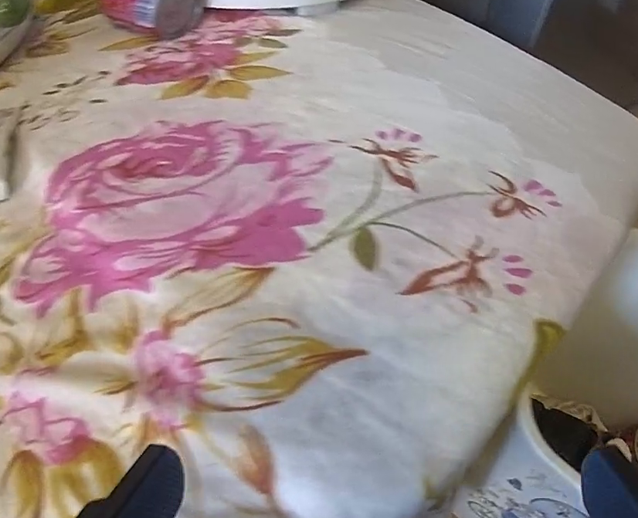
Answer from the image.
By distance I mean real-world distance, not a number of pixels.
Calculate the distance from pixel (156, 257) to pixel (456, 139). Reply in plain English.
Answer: It's about 19 cm.
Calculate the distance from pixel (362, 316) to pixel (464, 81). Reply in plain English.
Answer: It's about 22 cm.
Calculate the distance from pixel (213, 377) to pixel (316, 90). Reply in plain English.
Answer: It's about 20 cm.
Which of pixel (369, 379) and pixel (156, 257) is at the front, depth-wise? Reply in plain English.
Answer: Pixel (369, 379).
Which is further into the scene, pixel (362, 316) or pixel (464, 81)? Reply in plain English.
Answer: Farther: pixel (464, 81)
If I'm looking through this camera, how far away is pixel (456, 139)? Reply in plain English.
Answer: Depth: 28 cm.
